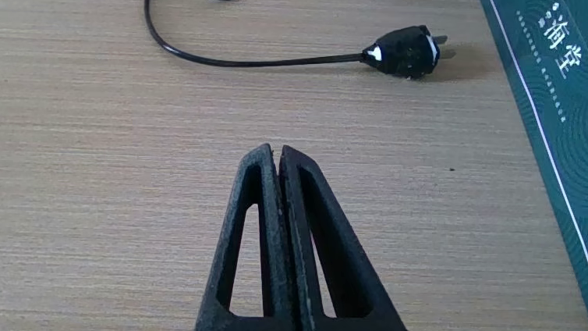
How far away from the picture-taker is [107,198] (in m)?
0.254

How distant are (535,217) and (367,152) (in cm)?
9.3

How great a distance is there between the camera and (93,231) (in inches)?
9.59

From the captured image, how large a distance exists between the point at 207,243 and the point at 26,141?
0.119m

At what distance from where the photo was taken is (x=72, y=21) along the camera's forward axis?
318 millimetres

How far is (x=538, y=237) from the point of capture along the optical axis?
276 millimetres

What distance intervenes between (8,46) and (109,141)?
102 millimetres

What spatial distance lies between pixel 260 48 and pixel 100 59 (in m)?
0.100

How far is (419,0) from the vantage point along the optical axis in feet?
1.197

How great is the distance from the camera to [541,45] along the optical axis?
30.6cm

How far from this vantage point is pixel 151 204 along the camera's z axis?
0.256 metres

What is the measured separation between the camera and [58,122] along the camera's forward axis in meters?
0.276

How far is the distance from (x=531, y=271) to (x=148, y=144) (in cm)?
20.9

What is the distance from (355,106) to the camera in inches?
12.12

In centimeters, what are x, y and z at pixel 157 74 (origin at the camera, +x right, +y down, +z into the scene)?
(-8.4, -5.5, 30.3)

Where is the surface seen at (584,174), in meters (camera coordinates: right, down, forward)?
(0.143, 0.005, 0.269)

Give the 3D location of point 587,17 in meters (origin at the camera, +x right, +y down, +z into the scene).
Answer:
(0.146, -0.074, 0.272)

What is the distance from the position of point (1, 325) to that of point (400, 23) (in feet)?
0.975
